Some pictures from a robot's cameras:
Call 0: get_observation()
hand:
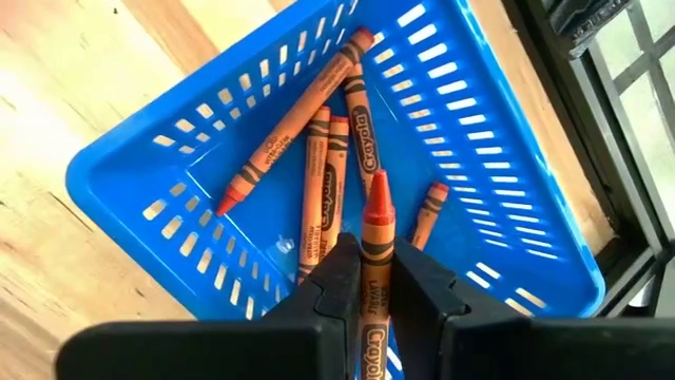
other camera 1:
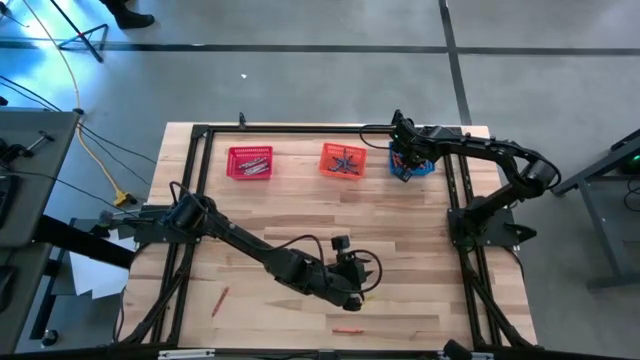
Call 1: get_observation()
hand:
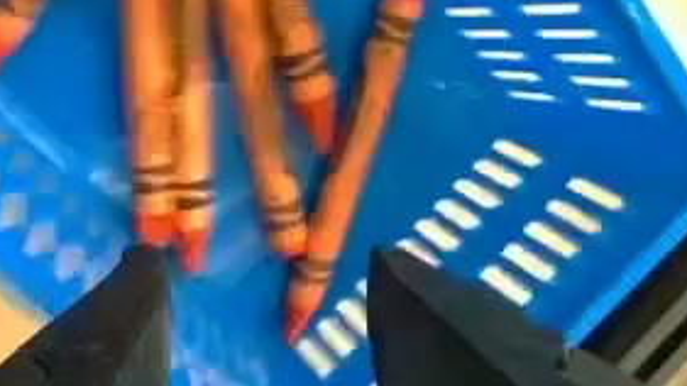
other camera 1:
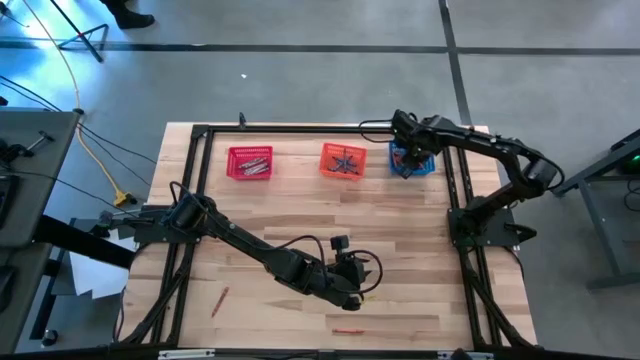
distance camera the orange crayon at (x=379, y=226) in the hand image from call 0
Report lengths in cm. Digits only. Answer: 8.5
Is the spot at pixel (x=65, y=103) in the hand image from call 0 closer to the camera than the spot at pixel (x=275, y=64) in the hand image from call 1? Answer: yes
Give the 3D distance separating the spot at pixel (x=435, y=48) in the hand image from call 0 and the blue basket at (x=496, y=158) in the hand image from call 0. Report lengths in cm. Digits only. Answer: 4.7
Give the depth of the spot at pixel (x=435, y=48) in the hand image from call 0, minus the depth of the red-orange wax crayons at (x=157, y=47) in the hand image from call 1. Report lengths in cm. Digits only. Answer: -5.0
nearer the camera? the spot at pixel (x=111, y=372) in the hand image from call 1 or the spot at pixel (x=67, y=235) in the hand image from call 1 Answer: spot at pixel (x=111, y=372) in the hand image from call 1
